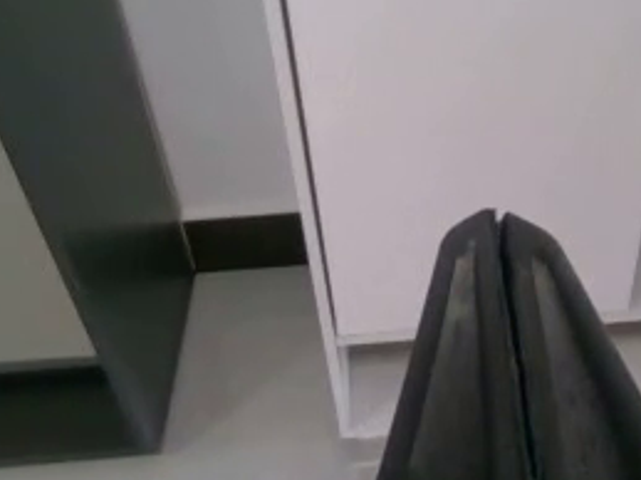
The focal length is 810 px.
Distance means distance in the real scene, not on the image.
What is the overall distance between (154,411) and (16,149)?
278mm

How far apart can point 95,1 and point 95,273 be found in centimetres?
22.1

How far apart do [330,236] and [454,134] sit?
0.365 ft

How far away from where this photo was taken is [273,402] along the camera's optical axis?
0.746 metres

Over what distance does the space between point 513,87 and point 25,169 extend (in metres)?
0.307

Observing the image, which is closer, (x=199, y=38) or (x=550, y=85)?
(x=550, y=85)

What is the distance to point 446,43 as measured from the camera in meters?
0.474

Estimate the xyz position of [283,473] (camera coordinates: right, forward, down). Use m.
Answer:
(-0.029, 0.686, 0.198)

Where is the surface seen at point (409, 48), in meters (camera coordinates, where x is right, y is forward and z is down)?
(0.053, 0.476, -0.112)

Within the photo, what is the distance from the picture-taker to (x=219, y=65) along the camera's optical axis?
2.491 ft

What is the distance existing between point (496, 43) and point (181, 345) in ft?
1.552

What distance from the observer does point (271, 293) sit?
33.70 inches

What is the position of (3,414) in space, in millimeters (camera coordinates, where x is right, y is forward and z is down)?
(-269, 733, 151)

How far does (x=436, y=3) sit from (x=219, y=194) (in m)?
0.424

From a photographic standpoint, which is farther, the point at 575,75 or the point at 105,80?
the point at 105,80

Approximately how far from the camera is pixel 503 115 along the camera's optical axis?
499 mm

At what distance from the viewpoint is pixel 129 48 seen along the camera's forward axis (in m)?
0.748

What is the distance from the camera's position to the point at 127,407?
26.27 inches

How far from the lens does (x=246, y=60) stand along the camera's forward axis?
0.756m

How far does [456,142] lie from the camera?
0.511 m

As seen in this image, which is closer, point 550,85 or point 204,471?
point 550,85
